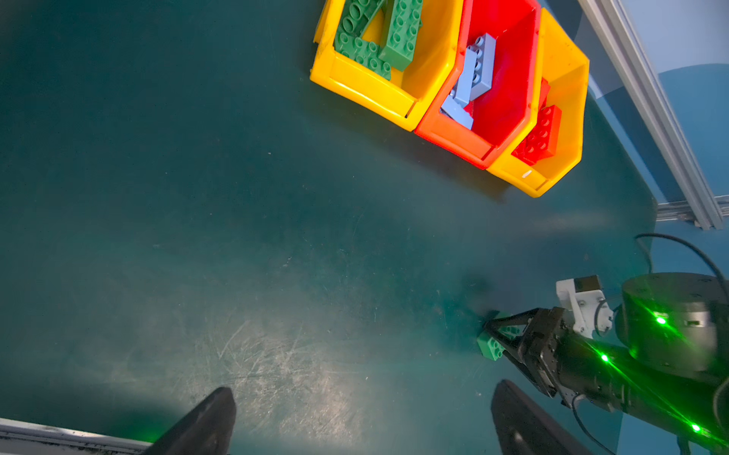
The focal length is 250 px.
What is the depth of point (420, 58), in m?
0.275
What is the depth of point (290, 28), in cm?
25.1
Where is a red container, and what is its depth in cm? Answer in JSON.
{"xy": [505, 111], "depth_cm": 31.3}
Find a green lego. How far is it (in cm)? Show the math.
Pixel: (403, 22)
Endpoints: (383, 31), (417, 36)
Size in pixels = sqrt((417 - 383)**2 + (36 - 31)**2) = 34 px
Real size ~ 3.5 cm
Distance = focal length * real size / size in pixels = 250 * 3.5 / 34 = 25.7 cm
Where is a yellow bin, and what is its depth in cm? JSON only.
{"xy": [401, 98], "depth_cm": 25.9}
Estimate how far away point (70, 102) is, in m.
0.183
